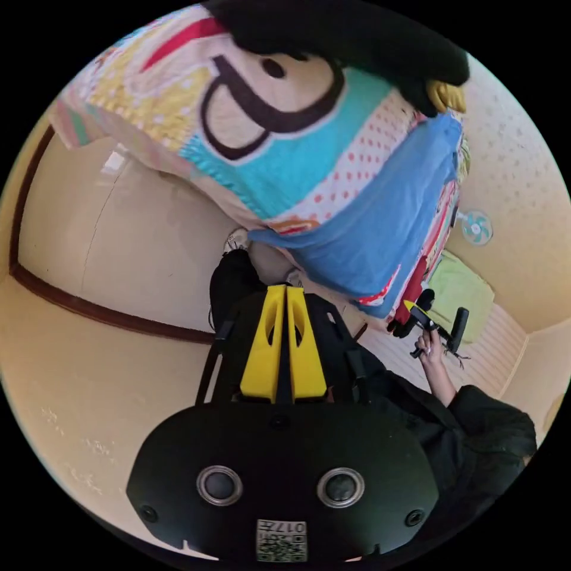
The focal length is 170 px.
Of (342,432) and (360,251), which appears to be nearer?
(342,432)

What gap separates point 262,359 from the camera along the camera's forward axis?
7.2 cm

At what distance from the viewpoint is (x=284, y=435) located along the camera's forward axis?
0.137 ft

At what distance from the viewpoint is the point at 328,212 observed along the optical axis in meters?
0.176

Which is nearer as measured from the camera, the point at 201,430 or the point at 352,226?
the point at 201,430

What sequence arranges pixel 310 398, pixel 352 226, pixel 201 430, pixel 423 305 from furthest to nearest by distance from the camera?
pixel 423 305, pixel 352 226, pixel 310 398, pixel 201 430

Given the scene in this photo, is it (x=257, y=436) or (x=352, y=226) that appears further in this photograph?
(x=352, y=226)

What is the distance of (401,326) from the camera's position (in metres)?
0.823

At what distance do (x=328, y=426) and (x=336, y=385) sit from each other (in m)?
0.021

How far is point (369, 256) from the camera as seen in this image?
26.5 cm

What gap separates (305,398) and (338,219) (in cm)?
19.3

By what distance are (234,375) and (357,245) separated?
0.239m

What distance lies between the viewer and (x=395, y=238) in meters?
0.283

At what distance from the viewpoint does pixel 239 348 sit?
0.077 metres

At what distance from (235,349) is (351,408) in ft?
0.188

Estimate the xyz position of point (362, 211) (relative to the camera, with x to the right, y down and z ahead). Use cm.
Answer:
(10.3, -11.2, 20.5)

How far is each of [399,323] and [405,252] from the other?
0.636 metres

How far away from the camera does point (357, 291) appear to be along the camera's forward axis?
0.314m

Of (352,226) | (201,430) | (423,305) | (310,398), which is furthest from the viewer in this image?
(423,305)

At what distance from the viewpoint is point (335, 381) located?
0.064 metres

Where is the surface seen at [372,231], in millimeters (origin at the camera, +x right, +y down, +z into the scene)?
(134, -97, 238)

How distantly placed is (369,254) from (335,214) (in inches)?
4.57

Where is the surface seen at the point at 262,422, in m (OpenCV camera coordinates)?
(-0.009, 0.043, 0.045)
